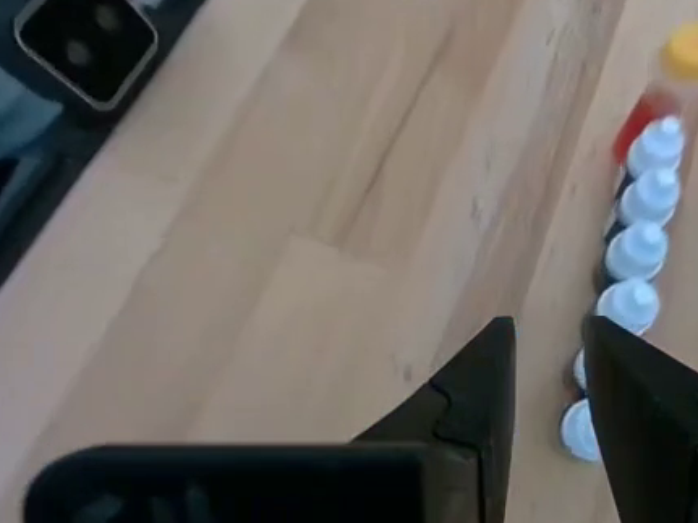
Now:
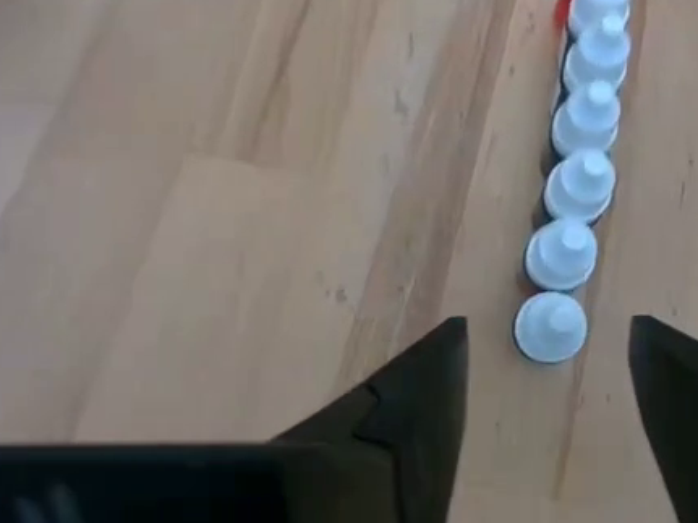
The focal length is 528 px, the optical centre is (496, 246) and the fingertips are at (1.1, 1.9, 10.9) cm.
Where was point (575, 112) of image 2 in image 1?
[630, 246]
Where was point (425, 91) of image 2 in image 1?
[498, 200]
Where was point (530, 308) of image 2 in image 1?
[576, 412]
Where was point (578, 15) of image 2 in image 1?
[636, 160]
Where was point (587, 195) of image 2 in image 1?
[633, 316]
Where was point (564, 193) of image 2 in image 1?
[613, 311]
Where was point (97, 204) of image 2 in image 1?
[215, 272]
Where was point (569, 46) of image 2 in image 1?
[626, 183]
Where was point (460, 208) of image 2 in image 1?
[519, 308]
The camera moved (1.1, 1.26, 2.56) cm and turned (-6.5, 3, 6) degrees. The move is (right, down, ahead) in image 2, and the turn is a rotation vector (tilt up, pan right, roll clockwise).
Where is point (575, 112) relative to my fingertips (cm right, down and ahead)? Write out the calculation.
Same point in image 1: (630, 246)
Lens distortion: small
With the camera's turn undone = (630, 246) rotated by (6.5, -3, -6) degrees = (598, 174)
Parallax in y = 174 − 112 = 62 px
Pixels from centre = 174 − 246 = -72 px
Depth = (focal length × move down − pixels from centre × move ahead) / parallax = (528 × 1.26 − (-72) × 2.56) / 62 = (665.28 − (-184.32)) / 62 = 849.6 / 62 = 13.7 cm
Right of the camera = (x − centre x) × depth / focal length = (575 − 496) × 13.7 / 528 = 2.0 cm
Down from the camera = (y − centre y) × depth / focal length = (112 − 246) × 13.7 / 528 = -3.5 cm
From the fingertips = (right, down, depth) − fingertips = (2.0, -3.5, 13.7) − (1.1, 1.9, 10.9) = (0.9, -5.4, 2.8) cm
Between the fingers? no
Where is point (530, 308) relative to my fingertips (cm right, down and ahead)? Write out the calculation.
Same point in image 1: (576, 412)
Lens distortion: small
With the camera's turn undone = (576, 412) rotated by (6.5, -3, -6) degrees = (559, 340)
Parallax in y = 340 − 308 = 32 px
Pixels from centre = 340 − 246 = 94 px
Depth = (focal length × move down − pixels from centre × move ahead) / parallax = (528 × 1.26 − 94 × 2.56) / 32 = (665.28 − 240.64) / 32 = 424.64 / 32 = 13.3 cm
Right of the camera = (x − centre x) × depth / focal length = (530 − 496) × 13.3 / 528 = 0.9 cm
Down from the camera = (y − centre y) × depth / focal length = (308 − 246) × 13.3 / 528 = 1.6 cm
From the fingertips = (right, down, depth) − fingertips = (0.9, 1.6, 13.3) − (1.1, 1.9, 10.9) = (-0.2, -0.3, 2.4) cm
Between the fingers? no
